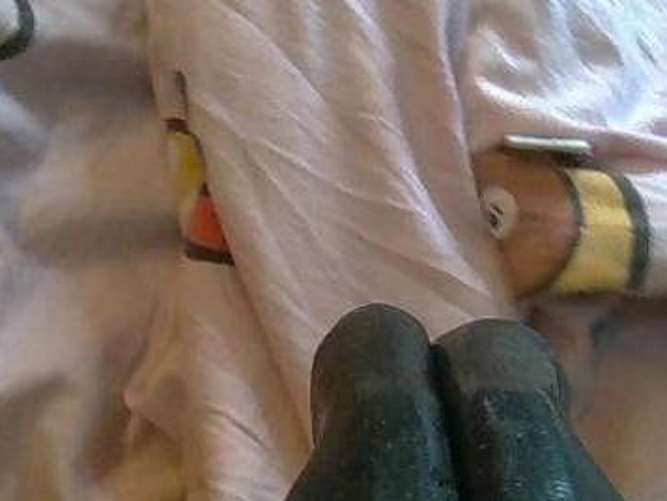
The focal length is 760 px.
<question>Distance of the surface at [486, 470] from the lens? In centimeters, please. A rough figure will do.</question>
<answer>6 cm or so.</answer>
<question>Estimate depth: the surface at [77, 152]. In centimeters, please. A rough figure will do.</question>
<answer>It's about 24 cm away.</answer>
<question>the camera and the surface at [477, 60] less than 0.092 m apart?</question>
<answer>no</answer>
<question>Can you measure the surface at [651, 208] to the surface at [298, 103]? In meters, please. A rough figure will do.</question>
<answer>Looks like 0.09 m.</answer>
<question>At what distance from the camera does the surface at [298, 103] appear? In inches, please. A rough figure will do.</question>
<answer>8 in.</answer>
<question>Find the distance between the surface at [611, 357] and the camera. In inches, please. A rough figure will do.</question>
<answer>It's roughly 7 in from the lens.</answer>
